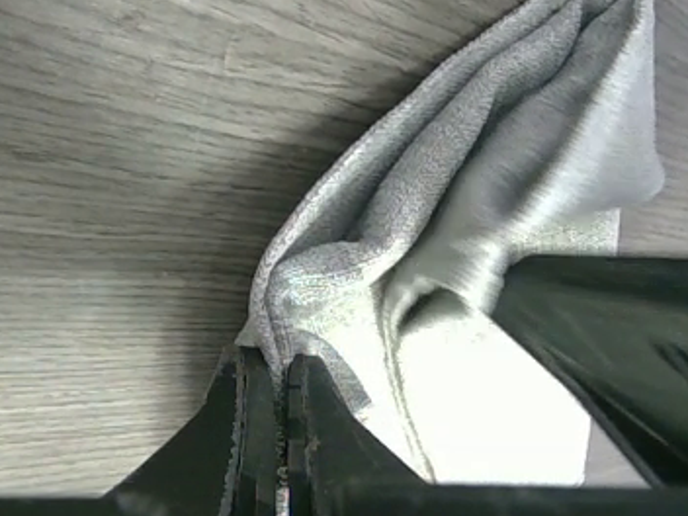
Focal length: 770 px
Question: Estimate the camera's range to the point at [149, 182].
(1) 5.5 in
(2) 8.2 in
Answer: 1

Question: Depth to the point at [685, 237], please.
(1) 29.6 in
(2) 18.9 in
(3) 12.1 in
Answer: 3

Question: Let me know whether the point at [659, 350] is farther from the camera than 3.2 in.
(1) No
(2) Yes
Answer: 2

